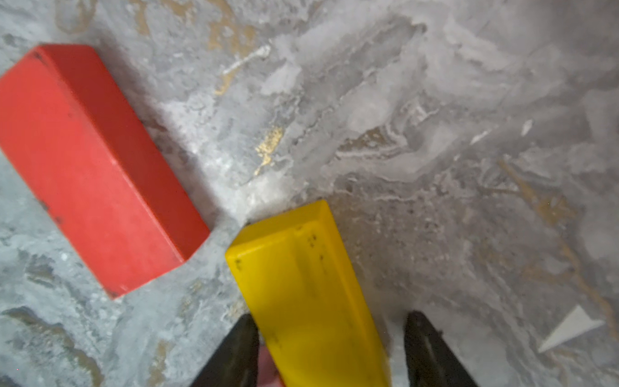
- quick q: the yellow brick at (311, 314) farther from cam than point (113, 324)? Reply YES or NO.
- NO
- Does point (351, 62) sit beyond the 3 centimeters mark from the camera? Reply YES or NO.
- YES
